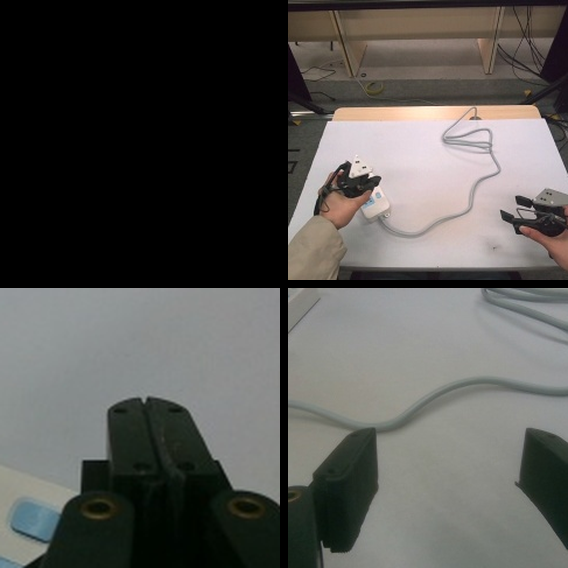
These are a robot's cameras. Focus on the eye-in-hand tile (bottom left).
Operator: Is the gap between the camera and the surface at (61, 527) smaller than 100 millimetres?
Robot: Yes
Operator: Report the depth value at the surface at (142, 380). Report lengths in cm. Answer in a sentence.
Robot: Along the camera's viewing axis, the surface at (142, 380) is 22.5 centimetres out.
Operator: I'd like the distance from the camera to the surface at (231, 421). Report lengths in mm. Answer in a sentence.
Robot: Relative to the camera, the surface at (231, 421) sits at a depth of 212 millimetres.
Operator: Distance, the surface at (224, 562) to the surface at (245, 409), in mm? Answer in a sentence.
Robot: The Euclidean distance from the surface at (224, 562) to the surface at (245, 409) measures 153 millimetres.
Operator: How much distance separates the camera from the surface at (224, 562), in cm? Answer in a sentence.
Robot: Seen from the camera, the surface at (224, 562) lies at a depth of 6.8 centimetres.
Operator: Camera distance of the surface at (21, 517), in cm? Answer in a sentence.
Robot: Seen from the camera, the surface at (21, 517) lies at a depth of 16.6 centimetres.
